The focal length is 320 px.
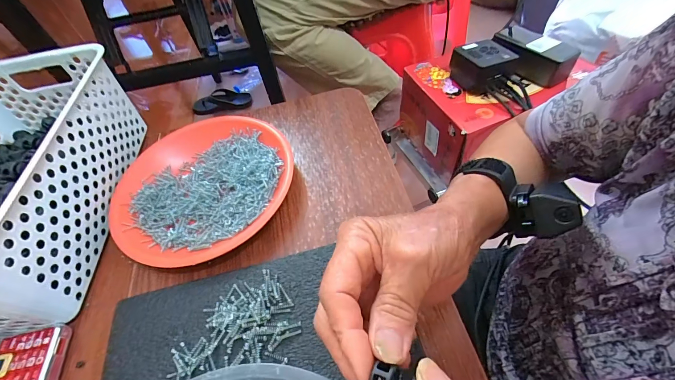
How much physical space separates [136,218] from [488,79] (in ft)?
1.731

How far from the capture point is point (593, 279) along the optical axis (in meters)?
0.235

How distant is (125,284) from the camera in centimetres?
30.8

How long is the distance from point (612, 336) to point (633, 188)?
0.108 metres

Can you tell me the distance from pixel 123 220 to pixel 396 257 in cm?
29.5

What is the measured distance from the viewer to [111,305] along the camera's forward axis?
29.9 cm

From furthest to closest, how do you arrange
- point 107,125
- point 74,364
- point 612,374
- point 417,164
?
point 417,164
point 107,125
point 74,364
point 612,374

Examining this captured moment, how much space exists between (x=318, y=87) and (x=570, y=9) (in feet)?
2.788

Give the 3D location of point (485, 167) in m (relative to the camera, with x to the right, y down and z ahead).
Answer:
(0.123, -0.018, 0.263)

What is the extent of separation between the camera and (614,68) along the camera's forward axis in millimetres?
238

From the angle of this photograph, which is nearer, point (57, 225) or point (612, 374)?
point (612, 374)

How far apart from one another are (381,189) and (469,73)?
0.295m

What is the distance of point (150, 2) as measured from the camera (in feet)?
3.803

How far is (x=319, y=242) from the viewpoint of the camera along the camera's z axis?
31.4 cm

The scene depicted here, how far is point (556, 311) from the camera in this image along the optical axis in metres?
0.269

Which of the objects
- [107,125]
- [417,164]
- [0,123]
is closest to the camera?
[107,125]

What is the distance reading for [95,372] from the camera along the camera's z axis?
0.870 feet

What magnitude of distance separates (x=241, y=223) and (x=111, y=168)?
169 mm

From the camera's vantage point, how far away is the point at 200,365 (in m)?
0.245

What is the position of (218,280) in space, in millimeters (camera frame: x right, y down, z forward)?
(-109, 83, 288)

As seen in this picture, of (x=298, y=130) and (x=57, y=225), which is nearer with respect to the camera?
(x=57, y=225)

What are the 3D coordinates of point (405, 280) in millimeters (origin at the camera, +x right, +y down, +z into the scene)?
(37, 49, 170)

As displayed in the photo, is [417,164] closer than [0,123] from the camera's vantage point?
No
